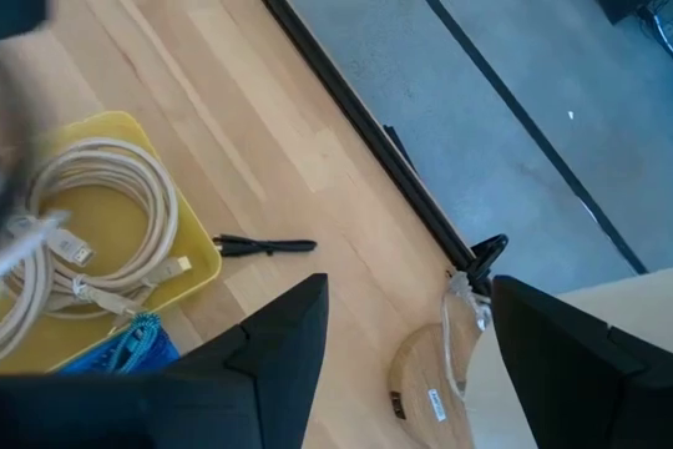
Prompt: For alignment with the yellow basket at (107, 223), would you move the gripper left or right?
Response: left

Prompt: How far should the end effector advance along its axis to be level with the yellow basket at (107, 223)? I need it in centimetres. Number only.
Response: 28.0

